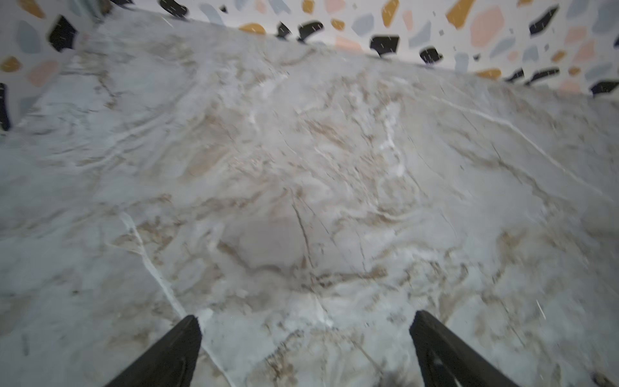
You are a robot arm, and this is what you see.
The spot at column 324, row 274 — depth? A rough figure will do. ~23 cm.
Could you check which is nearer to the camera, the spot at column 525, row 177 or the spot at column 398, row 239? The spot at column 398, row 239.
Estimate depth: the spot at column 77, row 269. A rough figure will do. ~20 cm.
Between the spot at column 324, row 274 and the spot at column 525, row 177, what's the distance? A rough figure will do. ~34 cm.
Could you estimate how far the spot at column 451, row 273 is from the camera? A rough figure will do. ~25 cm.
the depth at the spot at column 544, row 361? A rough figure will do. ~22 cm.
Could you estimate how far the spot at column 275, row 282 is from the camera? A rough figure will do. ~22 cm.
